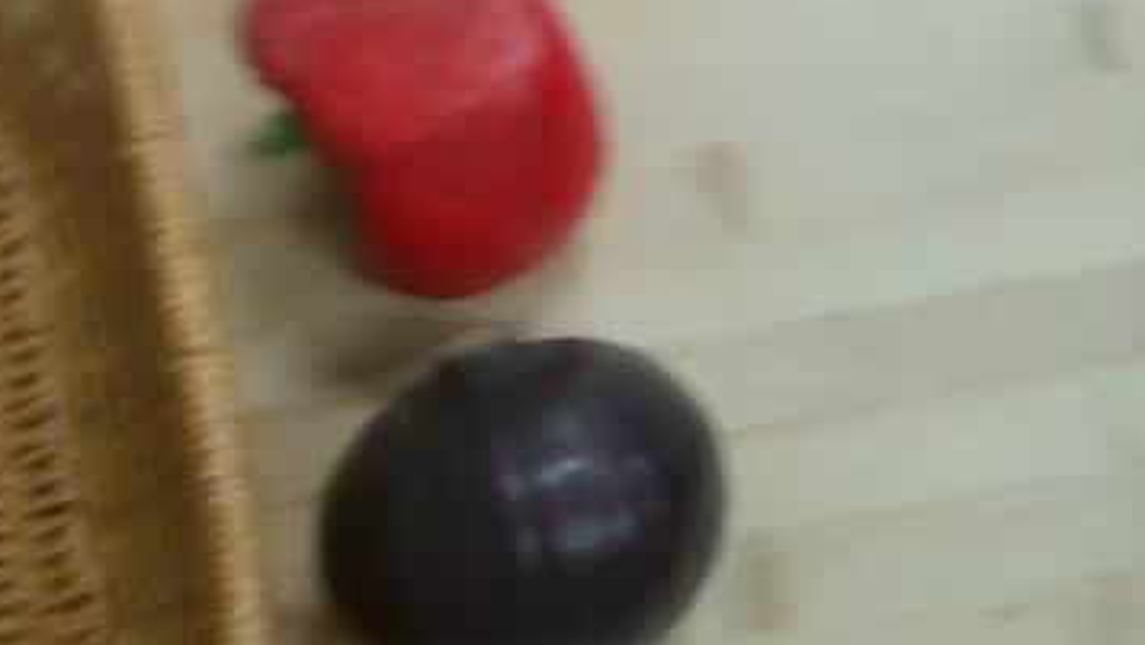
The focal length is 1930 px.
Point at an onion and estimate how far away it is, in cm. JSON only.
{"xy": [521, 515], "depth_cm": 36.2}
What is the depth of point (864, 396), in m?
0.438
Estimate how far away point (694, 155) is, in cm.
44.9
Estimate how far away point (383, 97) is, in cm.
38.3
